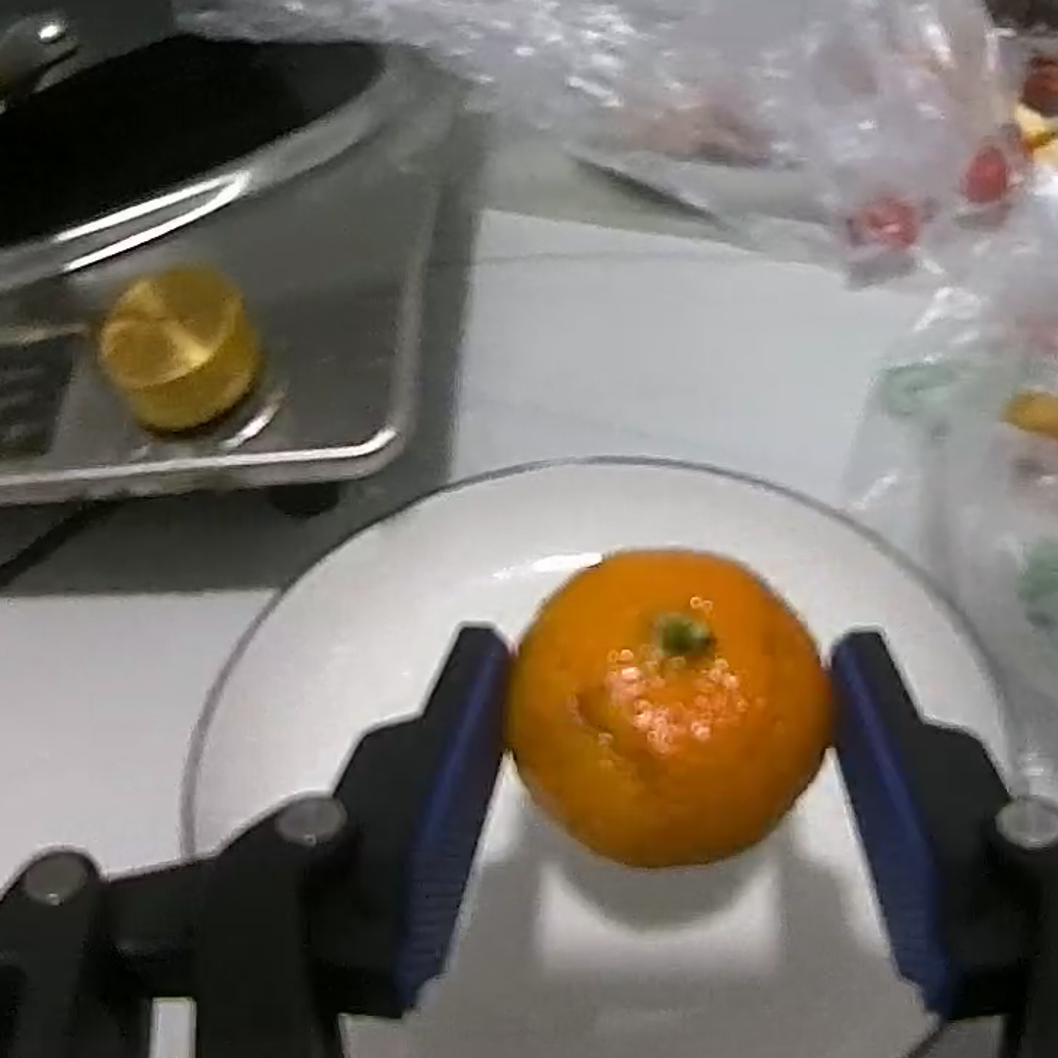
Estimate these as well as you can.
how far and which way, in camera directions (left/right, up/down, forward/back), is the white plate at column 615, row 1023 from the dark stick at column 34, row 551? Use cm. Positive means right and up and forward. -> 21.0, -7.6, -10.4
Given the location of the printed plastic bag at column 744, row 13, what camera-frame translation (left/right, up/down, forward/back) would bring the orange at column 664, row 696 to it? Use cm. Use signs: + is right and up and forward. -> 3.4, 20.4, 23.5
The gripper's maximum opening is 2.4 cm. Is the orange at column 664, row 696 narrow enough to go between the fingers? -> no
